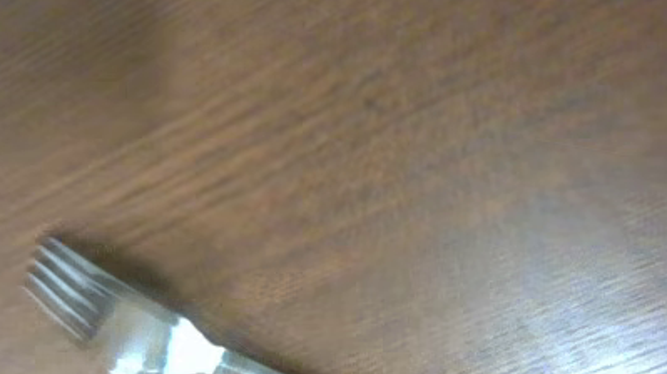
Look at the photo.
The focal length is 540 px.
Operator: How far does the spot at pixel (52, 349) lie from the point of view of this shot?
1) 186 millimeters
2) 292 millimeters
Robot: 1
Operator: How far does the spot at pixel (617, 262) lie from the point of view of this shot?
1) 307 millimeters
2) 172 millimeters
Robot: 2
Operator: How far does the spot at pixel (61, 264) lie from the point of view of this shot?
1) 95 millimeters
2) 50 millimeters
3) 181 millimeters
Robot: 3
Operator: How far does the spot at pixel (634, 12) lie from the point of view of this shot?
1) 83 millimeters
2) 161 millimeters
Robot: 2
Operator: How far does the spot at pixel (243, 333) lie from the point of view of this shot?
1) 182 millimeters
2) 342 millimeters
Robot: 1
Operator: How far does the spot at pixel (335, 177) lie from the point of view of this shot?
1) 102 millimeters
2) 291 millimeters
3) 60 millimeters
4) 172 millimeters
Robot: 4
